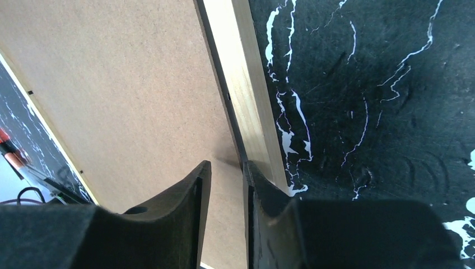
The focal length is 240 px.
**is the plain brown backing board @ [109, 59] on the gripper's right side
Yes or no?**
No.

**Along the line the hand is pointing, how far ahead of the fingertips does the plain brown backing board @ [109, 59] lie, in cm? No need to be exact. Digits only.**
9

